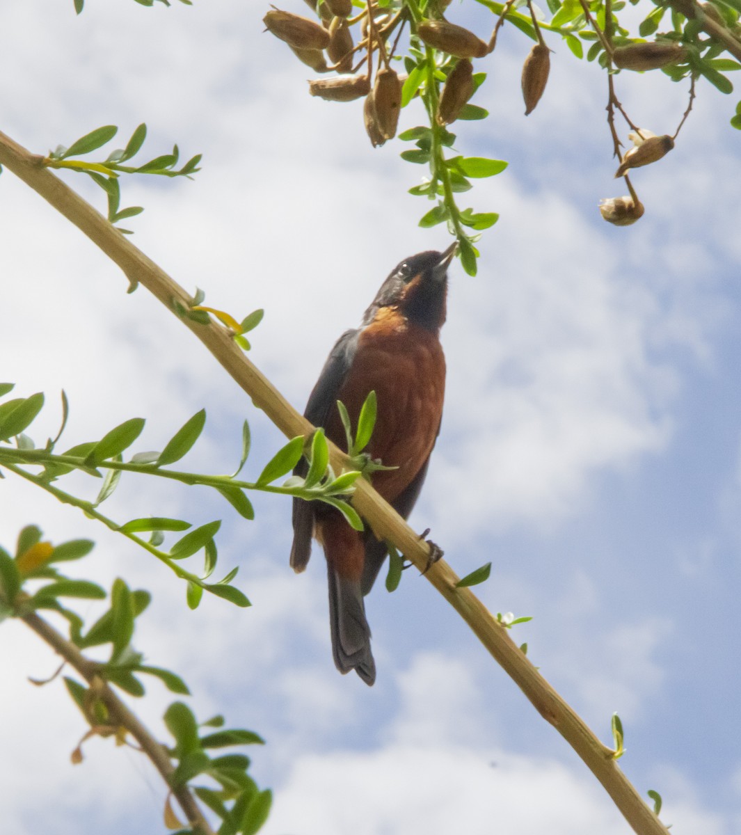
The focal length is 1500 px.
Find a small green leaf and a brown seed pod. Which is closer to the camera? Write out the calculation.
Small green leaf: at (121, 617), depth ≈ 39.3 cm
Brown seed pod: at (451, 39), depth ≈ 52.7 cm
Comparison: 39.3 < 52.7
Closer: small green leaf
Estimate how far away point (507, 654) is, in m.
0.508
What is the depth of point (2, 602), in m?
0.389
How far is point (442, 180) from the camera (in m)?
0.577
